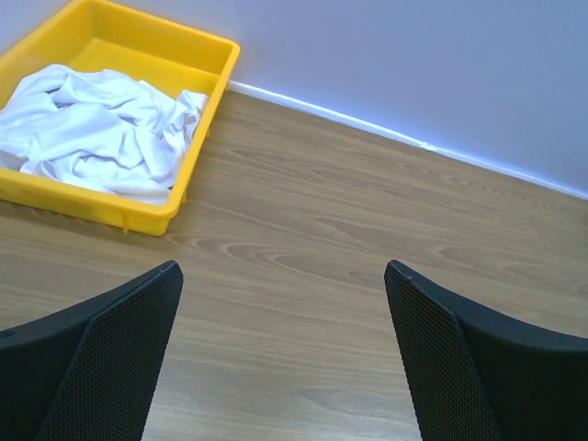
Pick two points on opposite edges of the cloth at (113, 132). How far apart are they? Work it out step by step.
Physical size: about 20.2 cm
Opposite edges: (5, 106), (185, 150)
Size in pixels = sqrt((185 - 5)^2 + (150 - 106)^2) = 185 px
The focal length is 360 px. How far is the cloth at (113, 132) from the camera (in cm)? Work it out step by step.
Depth = focal length * physical size / size in pixels = 360 * 20.2 / 185 = 39.3 cm
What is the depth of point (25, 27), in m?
0.450
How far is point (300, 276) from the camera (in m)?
0.426
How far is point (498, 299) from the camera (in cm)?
49.3
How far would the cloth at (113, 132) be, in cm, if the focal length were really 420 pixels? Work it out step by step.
Depth = focal length * physical size / size in pixels = 420 * 20.2 / 185 = 45.9 cm
